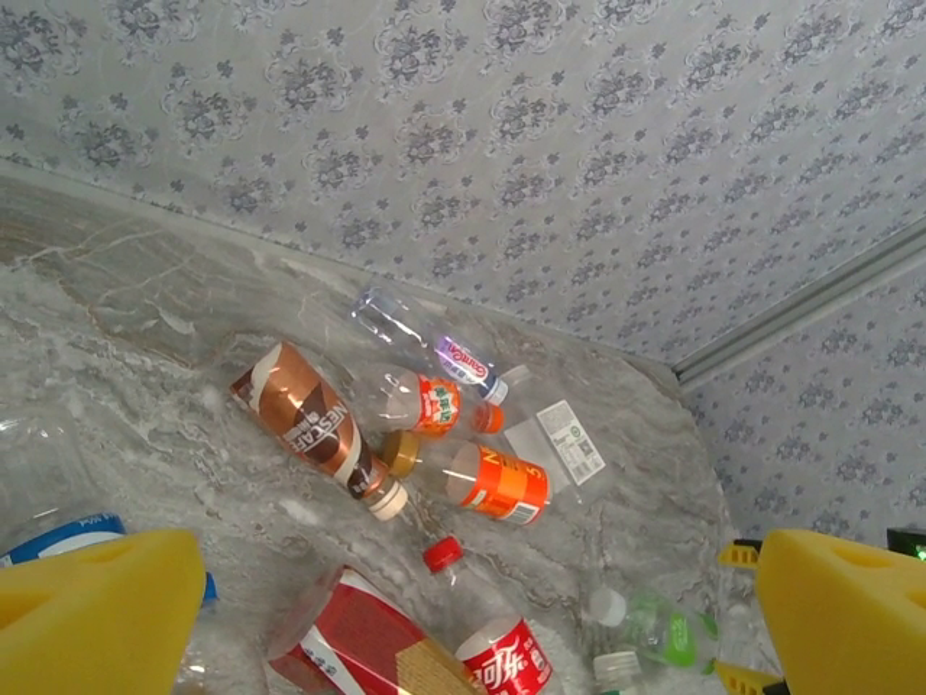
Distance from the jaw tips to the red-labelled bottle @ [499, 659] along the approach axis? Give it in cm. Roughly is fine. 21 centimetres
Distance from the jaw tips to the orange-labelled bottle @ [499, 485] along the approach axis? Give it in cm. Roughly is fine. 33 centimetres
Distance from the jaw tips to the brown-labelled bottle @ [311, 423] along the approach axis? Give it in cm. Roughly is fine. 29 centimetres
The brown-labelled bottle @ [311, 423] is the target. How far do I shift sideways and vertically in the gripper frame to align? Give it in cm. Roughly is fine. left 12 centimetres, then down 16 centimetres
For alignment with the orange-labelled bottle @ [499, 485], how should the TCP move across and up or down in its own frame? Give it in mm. right 21 millimetres, then down 253 millimetres
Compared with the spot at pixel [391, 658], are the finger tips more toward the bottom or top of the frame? top
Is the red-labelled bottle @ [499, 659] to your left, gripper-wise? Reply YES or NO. NO
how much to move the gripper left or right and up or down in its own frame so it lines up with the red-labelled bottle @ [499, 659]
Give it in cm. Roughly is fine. right 2 centimetres, then down 31 centimetres
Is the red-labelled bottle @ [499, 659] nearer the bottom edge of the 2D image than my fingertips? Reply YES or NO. YES
